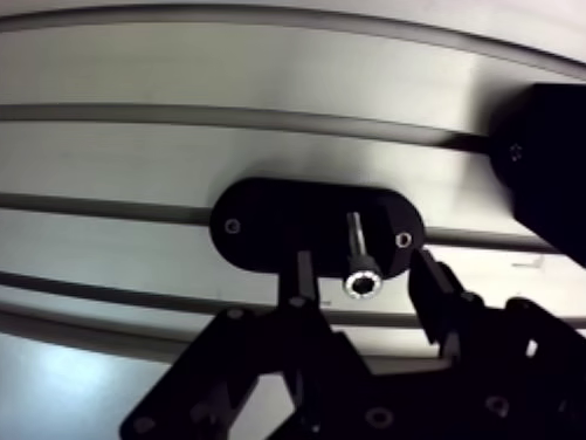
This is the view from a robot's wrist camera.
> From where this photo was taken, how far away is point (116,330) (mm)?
around 239 millimetres
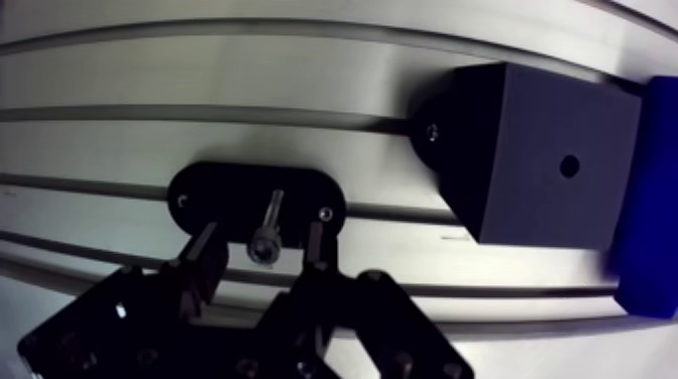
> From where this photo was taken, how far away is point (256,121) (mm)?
around 212 millimetres
